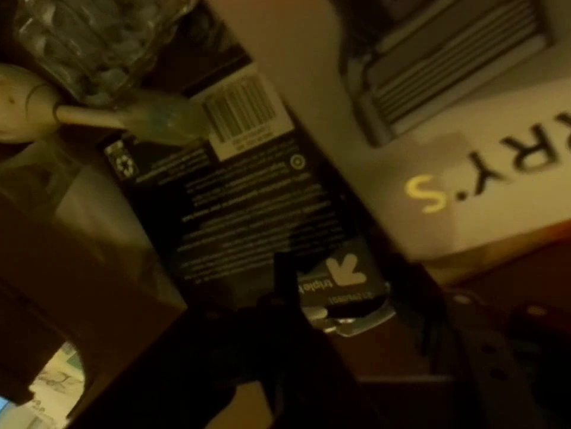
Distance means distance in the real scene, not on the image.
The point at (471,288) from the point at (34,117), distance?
20.1 centimetres
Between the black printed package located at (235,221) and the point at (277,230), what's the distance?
1.9 centimetres
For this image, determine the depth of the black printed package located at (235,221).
17.0 centimetres
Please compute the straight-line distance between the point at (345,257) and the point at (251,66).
7.4 centimetres
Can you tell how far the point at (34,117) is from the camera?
17.6 centimetres
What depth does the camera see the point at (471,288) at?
19.8 centimetres
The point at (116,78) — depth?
15.4 centimetres
